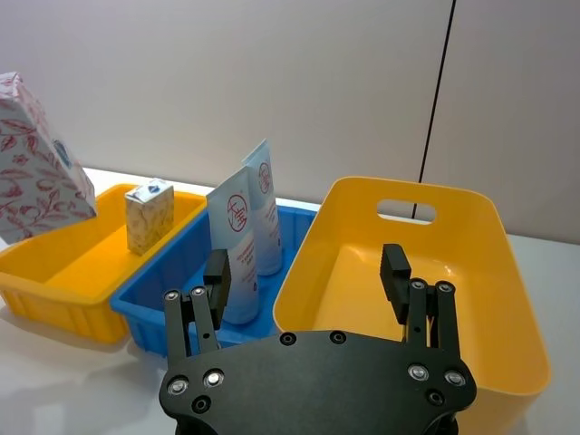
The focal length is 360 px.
Check whether the distance from the camera to the smaller pack located at x=149, y=215 is below 200 millimetres. Return a boolean. -> false
Say the depth of the spot at pixel x=444, y=161. (Unit: millimetres) Roughly is fine. -> The camera sees the spot at pixel x=444, y=161 at a depth of 518 millimetres.
Tell me: the spot at pixel x=479, y=19 or the spot at pixel x=190, y=184, which is nearer the camera? -> Out of the spot at pixel x=479, y=19 and the spot at pixel x=190, y=184, closest to the camera is the spot at pixel x=479, y=19.
what is distance of the spot at pixel x=106, y=346 to the camera
(Unit: millimetres) Roughly is fine. -> Looking through the camera, the spot at pixel x=106, y=346 is about 373 millimetres away.
Depth-wise, which is further back, the spot at pixel x=548, y=157 or the spot at pixel x=91, y=132? -> When the spot at pixel x=548, y=157 and the spot at pixel x=91, y=132 are compared by camera distance, the farther is the spot at pixel x=91, y=132.
